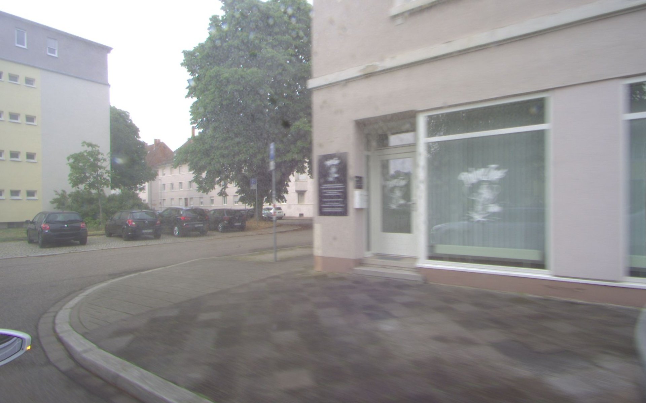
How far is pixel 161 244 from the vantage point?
13.9 metres

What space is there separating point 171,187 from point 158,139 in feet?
62.1

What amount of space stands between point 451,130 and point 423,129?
1.74ft

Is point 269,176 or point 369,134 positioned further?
point 269,176

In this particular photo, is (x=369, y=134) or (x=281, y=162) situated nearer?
(x=369, y=134)

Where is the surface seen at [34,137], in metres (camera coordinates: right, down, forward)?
(-22.22, -5.18, 25.44)

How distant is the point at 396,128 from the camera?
6.93m

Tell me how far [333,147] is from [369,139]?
36.8 inches

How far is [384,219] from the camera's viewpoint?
7608 mm

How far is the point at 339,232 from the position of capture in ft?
22.3

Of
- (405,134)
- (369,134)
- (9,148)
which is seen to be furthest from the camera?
(9,148)

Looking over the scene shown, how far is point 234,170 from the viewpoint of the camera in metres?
26.0

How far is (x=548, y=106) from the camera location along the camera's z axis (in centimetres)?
502

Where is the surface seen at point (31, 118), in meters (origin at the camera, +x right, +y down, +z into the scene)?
(-22.57, -6.66, 25.52)

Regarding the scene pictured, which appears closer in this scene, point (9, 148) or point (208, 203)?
point (9, 148)

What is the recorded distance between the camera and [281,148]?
2165cm

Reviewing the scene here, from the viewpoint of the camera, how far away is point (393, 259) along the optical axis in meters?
6.40

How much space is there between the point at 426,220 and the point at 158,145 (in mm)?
85809

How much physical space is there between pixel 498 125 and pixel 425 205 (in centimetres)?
172

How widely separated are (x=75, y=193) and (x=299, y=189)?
2410 centimetres

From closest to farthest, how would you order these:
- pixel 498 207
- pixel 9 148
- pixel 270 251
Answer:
1. pixel 498 207
2. pixel 270 251
3. pixel 9 148

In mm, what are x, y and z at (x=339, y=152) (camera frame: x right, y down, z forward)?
(334, -1085, 6765)

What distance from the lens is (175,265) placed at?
813 centimetres
